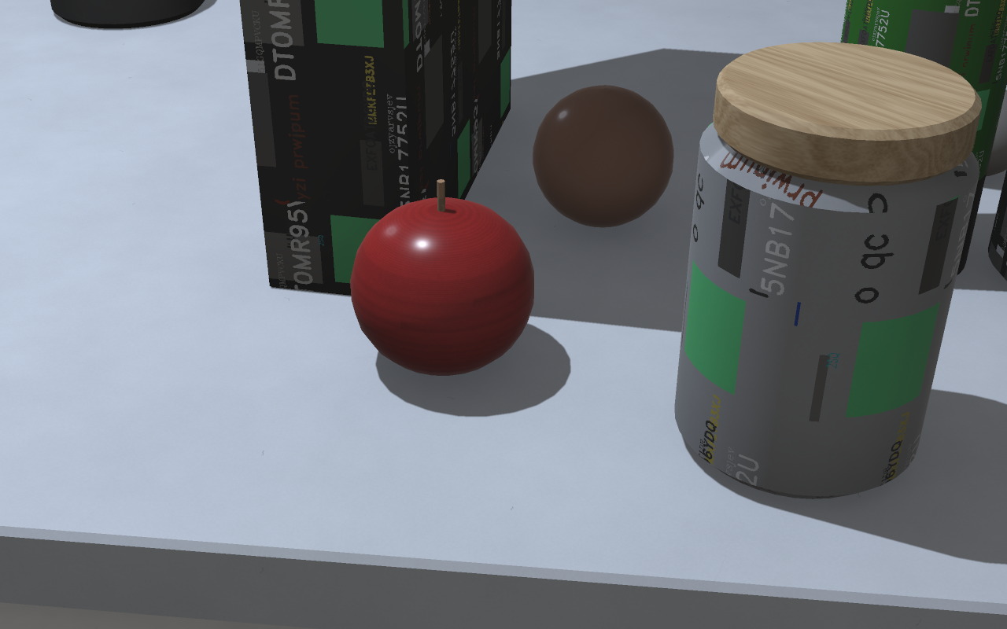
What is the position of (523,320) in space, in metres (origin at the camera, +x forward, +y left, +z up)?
(0.402, -0.006, -0.002)

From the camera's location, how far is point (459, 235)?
0.387m

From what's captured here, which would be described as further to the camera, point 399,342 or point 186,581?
point 399,342

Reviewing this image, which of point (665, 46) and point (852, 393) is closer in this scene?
point (852, 393)

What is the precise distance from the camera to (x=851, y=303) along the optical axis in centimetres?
32.1

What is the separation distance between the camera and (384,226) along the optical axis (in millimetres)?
397

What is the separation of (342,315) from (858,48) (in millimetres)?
201

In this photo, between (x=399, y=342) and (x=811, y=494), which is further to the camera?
(x=399, y=342)

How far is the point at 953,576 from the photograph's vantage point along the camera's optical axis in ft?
1.098

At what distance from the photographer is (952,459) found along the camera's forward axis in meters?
0.379

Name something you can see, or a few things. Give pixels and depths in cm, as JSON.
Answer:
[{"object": "jar", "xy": [823, 263], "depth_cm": 31.6}]

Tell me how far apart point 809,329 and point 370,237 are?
0.146 meters

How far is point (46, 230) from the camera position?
50.4 centimetres

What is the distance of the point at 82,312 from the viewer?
449 mm

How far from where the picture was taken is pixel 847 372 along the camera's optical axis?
0.332m

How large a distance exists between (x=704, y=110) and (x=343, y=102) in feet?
0.832

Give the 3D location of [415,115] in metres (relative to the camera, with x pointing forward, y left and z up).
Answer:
(0.431, 0.030, 0.069)

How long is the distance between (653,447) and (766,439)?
44 mm
